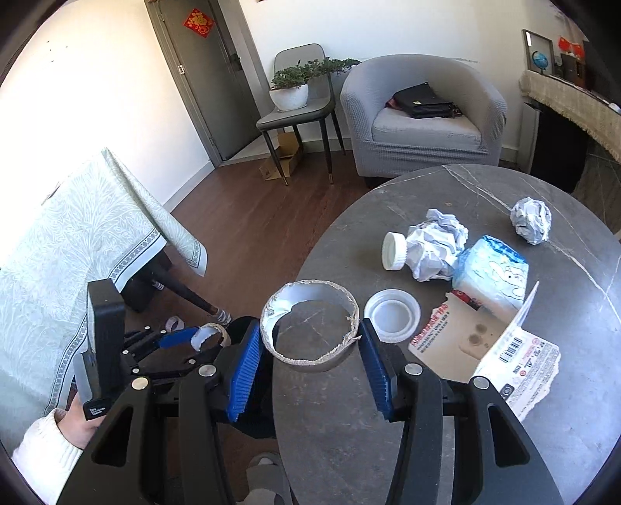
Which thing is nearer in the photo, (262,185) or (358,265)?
(358,265)

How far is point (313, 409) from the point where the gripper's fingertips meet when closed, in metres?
0.06

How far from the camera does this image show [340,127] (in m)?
1.45

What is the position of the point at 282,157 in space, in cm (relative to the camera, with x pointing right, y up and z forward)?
(-21.2, 80.1, 169.4)

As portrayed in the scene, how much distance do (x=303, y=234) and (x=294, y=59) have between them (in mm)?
1126

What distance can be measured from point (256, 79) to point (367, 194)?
9.342ft

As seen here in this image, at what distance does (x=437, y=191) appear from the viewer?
249mm

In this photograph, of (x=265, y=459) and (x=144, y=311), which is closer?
(x=265, y=459)

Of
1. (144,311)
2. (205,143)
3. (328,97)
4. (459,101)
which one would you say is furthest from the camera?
(205,143)

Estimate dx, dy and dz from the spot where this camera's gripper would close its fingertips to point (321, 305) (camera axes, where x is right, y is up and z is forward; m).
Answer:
(0.009, 0.002, 0.061)

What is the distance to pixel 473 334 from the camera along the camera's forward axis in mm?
137

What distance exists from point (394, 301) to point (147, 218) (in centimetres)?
53.3

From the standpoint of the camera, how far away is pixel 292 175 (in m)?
1.50

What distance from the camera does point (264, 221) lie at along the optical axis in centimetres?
121.6

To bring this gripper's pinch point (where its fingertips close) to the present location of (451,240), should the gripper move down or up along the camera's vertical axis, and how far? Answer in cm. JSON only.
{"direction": "up", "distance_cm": 5.3}

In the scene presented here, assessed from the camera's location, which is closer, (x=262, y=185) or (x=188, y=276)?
(x=188, y=276)

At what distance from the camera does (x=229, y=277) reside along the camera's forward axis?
1.00 m

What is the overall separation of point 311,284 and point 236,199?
1.50 metres

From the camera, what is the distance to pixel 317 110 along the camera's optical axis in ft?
3.31

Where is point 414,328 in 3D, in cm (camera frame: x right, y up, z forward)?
(7.4, -4.7, 15.3)

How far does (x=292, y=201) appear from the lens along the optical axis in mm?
1276

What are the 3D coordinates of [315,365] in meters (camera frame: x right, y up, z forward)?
(0.003, -0.048, 0.104)

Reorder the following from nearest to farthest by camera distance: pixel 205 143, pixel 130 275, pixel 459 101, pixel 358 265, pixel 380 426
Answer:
pixel 380 426
pixel 358 265
pixel 130 275
pixel 459 101
pixel 205 143

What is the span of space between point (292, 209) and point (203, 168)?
1.33m

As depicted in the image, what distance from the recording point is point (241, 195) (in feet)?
4.93

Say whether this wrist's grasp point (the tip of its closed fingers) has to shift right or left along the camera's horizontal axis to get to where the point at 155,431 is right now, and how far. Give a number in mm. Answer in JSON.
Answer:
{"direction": "left", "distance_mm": 48}

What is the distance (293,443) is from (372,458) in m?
0.05
